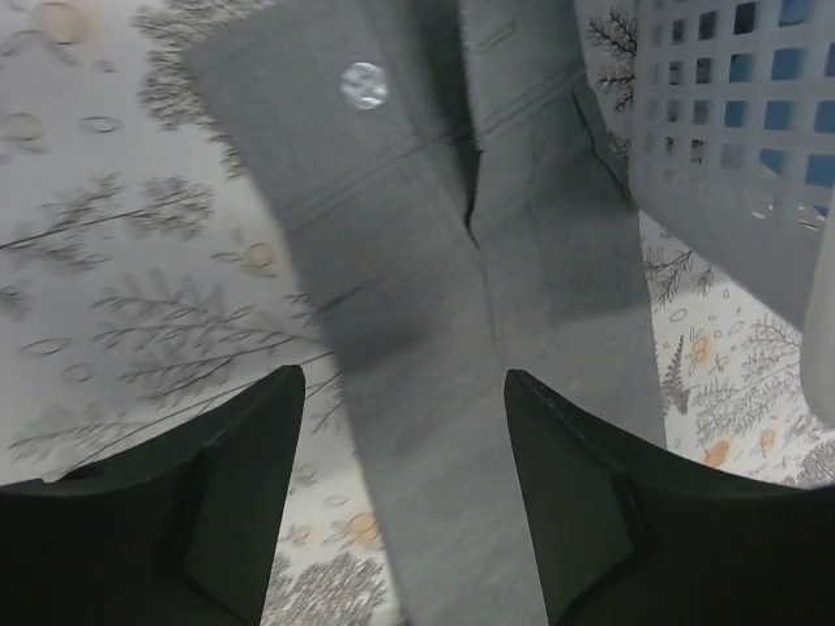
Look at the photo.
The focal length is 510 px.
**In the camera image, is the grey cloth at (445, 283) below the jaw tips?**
No.

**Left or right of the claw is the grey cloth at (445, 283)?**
Right, that's it.

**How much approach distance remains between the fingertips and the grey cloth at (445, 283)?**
45 millimeters.

